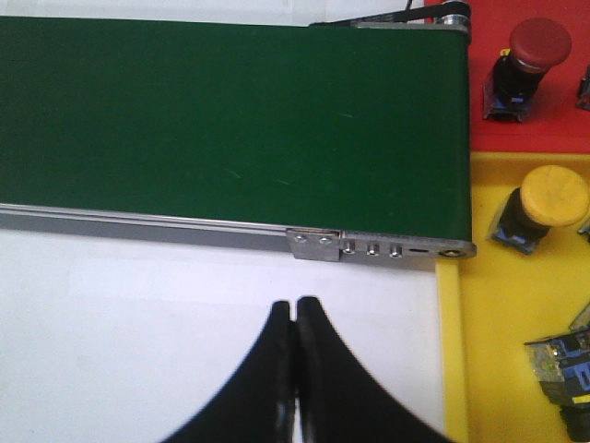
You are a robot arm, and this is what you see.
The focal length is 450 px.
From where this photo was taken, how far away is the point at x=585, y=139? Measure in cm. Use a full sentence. The point at x=585, y=139 lies at roughly 32.3 centimeters from the camera.
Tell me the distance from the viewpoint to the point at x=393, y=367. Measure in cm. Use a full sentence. Measured from the camera, the point at x=393, y=367 is 31.2 centimeters away.
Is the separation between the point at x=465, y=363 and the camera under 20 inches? yes
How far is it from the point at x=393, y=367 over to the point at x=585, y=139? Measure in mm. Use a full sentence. The Euclidean distance from the point at x=393, y=367 to the point at x=585, y=139 measures 209 millimeters.
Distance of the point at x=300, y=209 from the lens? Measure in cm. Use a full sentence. Measured from the camera, the point at x=300, y=209 is 28.0 centimeters away.
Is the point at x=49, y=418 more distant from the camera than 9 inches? yes
